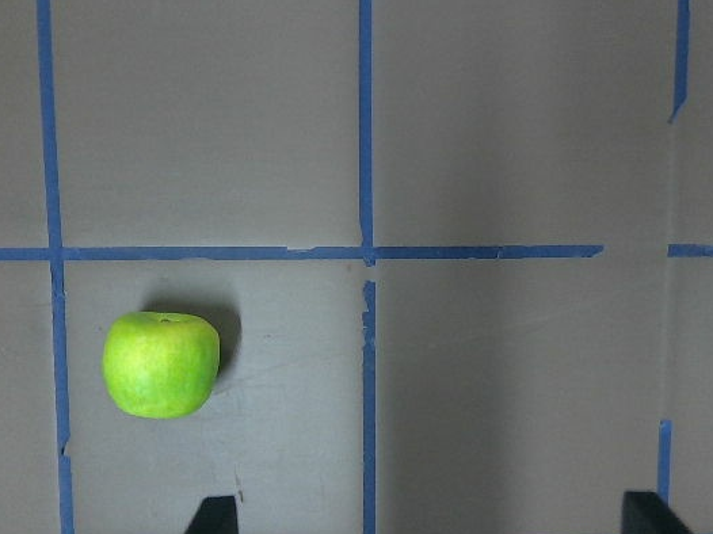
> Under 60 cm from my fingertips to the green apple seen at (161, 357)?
yes
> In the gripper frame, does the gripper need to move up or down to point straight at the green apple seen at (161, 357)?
down
